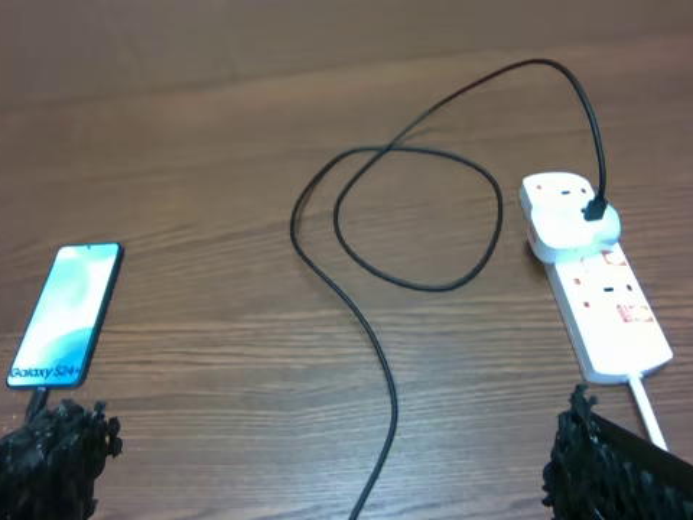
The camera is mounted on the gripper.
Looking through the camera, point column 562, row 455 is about 9.5 cm away.
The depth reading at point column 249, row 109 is 61.5 cm.
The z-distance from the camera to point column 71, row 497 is 8.3 cm.
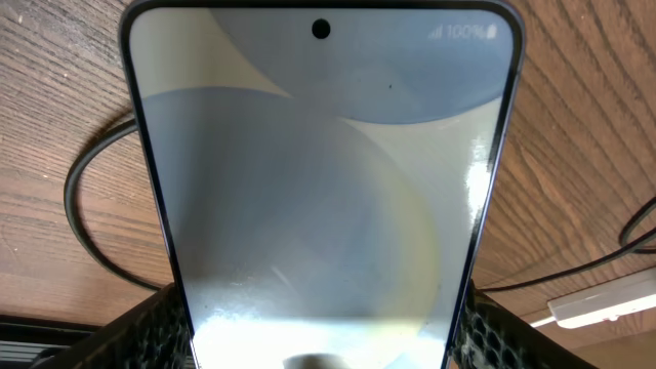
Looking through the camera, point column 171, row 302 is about 8.2 cm away.
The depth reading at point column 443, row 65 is 6.1 cm.
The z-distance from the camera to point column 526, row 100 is 14.8 cm.
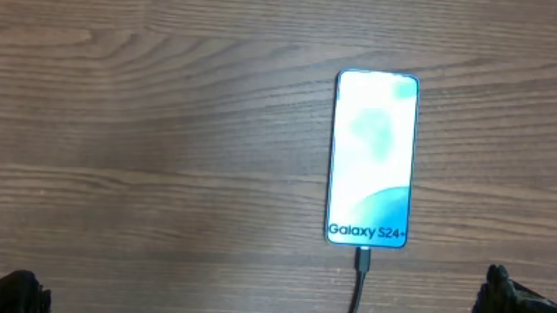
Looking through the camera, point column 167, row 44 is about 40.3 cm away.
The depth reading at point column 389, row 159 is 41.6 cm.
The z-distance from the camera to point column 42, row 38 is 39.2 cm.
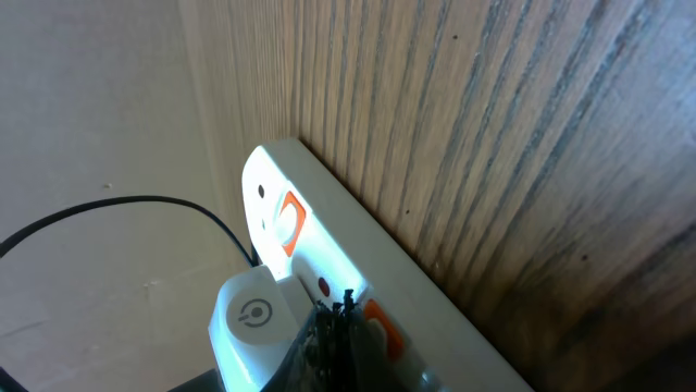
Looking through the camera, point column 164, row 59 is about 34.4 cm away.
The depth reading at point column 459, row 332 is 8.8 cm.
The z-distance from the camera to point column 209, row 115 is 33.5 cm.
